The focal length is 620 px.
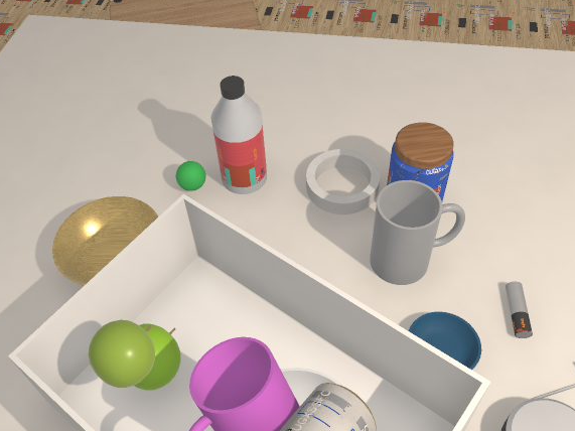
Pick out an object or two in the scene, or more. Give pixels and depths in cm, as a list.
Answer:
- hex key [569,387]: 69.0 cm
- bowl [99,235]: 83.0 cm
- ball [190,175]: 85.1 cm
- battery [519,310]: 73.1 cm

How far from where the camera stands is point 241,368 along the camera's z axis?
60.4 centimetres

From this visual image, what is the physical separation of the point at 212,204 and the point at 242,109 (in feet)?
0.52

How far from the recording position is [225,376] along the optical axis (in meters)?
0.60

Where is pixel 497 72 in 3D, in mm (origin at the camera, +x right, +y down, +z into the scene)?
(331, -228, 1014)

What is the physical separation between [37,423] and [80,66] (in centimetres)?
64.3

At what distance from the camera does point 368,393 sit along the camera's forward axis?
2.264 feet

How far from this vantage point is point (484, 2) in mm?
2577

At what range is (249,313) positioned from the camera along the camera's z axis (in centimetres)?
75.4

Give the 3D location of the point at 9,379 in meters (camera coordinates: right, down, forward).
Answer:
(-0.330, 0.195, 0.711)

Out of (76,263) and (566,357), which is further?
(76,263)

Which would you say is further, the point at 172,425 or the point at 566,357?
the point at 566,357

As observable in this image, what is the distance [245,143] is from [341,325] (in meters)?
0.27

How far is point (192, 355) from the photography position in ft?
2.37

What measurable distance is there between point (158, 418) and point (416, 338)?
0.966 feet

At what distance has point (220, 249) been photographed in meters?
0.75

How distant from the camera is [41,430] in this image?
673 millimetres
